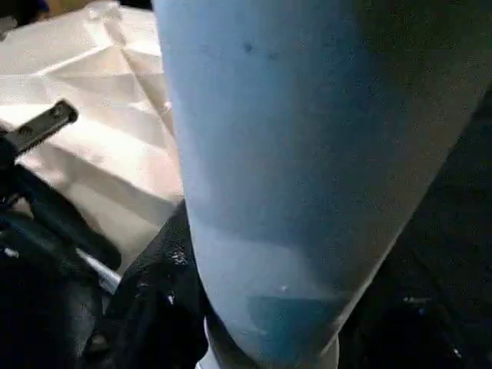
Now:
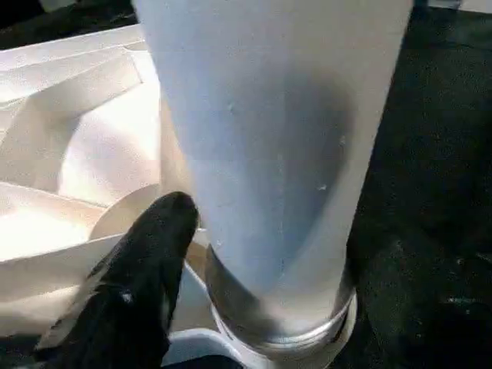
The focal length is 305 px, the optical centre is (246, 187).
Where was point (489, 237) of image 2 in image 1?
out of view
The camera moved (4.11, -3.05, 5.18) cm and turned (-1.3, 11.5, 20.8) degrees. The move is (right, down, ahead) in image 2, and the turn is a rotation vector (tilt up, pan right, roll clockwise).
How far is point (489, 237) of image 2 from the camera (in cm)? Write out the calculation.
In image 1: out of view, so can't triangulate
Depth by eye ≈ 18.5 cm
